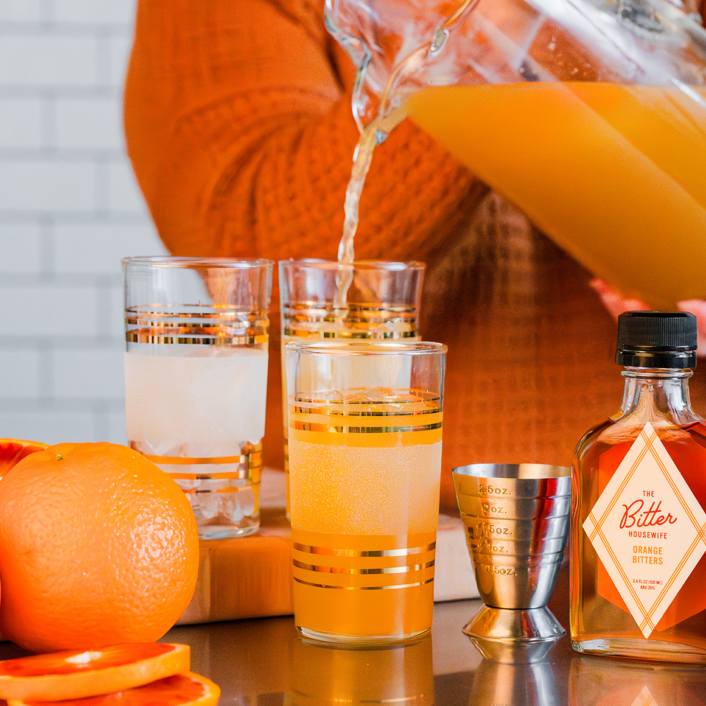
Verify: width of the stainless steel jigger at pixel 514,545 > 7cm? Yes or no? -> No
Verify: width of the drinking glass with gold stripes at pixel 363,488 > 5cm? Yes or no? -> Yes
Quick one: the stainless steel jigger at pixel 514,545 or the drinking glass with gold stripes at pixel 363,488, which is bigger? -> The drinking glass with gold stripes.
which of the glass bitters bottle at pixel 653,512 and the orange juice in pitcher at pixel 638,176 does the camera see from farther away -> The orange juice in pitcher, I'd say.
